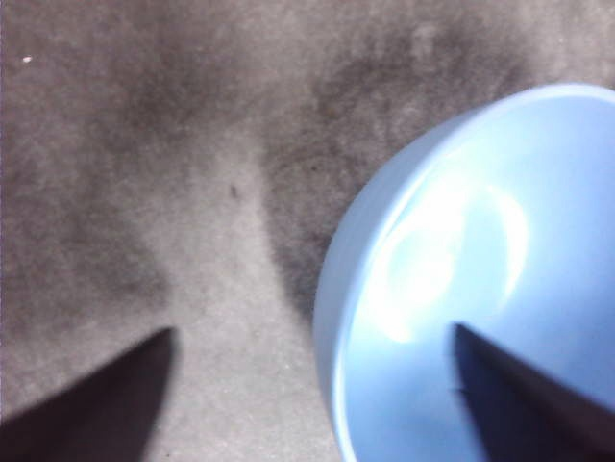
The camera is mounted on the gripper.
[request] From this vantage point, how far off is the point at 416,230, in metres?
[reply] Somewhere near 0.162 metres.
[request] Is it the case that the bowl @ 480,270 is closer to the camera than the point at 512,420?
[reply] nope
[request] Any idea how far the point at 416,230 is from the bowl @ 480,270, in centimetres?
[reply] It's about 3.7 centimetres.
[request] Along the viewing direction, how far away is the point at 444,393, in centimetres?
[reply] 17.0 centimetres.
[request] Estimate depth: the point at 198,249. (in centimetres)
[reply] It's roughly 14.0 centimetres from the lens.
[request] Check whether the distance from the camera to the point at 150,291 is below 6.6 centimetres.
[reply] nope
